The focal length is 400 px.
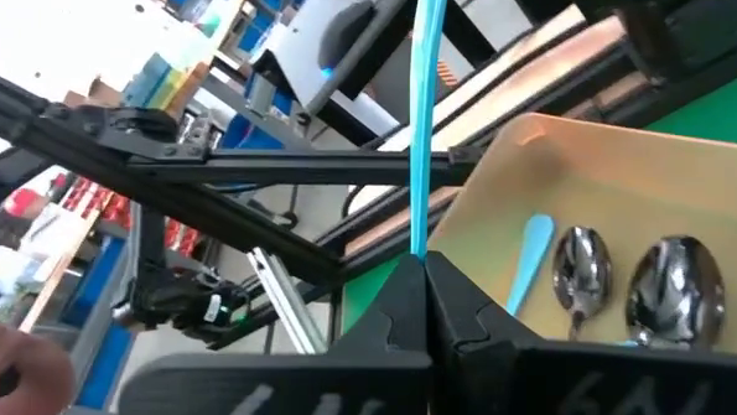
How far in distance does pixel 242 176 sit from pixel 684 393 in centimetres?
29.9

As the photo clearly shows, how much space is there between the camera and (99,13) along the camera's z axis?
3.249m

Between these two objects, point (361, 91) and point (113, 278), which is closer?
point (361, 91)

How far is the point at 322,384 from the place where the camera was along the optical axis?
35 mm

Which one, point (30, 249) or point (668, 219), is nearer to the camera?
point (668, 219)

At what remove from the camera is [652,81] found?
26.0cm

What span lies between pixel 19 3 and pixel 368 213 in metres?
4.075

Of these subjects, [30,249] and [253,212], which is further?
[30,249]

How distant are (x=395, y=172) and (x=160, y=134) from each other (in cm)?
23.0

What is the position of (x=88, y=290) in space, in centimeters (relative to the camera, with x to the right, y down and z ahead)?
(-150.7, 44.6, 215.3)

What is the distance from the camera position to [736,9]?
0.218m

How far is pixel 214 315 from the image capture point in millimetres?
545

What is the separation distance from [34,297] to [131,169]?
246.2cm

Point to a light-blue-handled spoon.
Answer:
(420, 126)

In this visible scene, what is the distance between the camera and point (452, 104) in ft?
1.352

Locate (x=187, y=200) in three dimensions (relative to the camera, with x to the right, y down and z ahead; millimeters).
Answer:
(-149, -6, 330)

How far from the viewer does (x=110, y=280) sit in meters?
2.213

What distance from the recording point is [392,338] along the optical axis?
0.061 m
